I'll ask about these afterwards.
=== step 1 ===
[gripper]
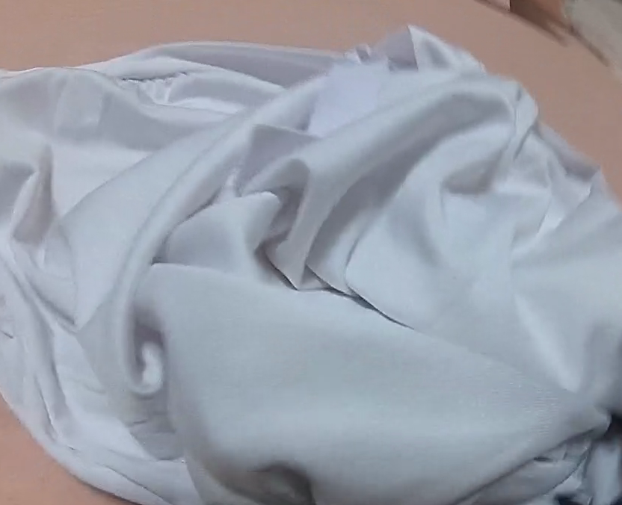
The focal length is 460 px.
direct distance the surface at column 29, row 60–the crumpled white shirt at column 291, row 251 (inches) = 8.7
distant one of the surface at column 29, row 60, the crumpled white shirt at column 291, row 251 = surface at column 29, row 60
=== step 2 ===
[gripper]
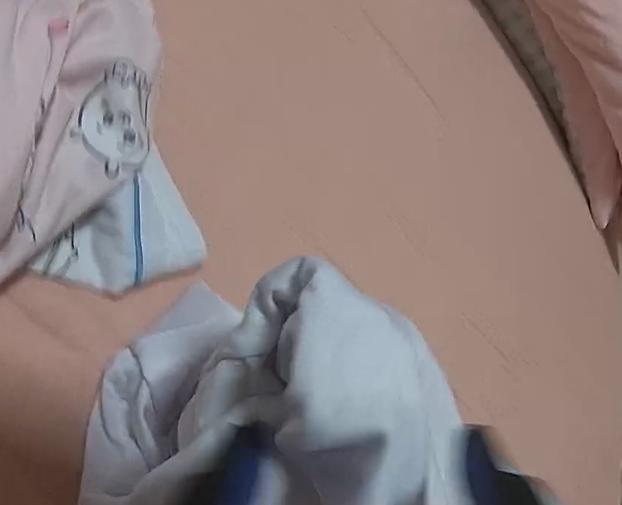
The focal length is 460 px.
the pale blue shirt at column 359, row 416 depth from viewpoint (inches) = 3.5
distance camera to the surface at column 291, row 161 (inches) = 9.9
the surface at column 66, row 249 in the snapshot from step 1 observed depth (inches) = 5.1
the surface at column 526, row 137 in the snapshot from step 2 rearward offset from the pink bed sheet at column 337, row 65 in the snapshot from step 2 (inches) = 7.7
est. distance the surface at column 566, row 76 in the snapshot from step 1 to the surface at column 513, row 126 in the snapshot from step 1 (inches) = 15.8
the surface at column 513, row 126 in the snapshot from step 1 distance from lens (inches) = 5.4
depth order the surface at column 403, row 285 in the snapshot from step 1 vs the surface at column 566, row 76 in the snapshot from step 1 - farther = surface at column 566, row 76 in the snapshot from step 1
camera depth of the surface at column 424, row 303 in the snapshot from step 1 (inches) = 4.2
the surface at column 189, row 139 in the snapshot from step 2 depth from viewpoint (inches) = 8.4
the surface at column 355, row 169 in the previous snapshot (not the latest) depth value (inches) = 4.6
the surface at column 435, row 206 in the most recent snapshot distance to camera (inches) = 12.9
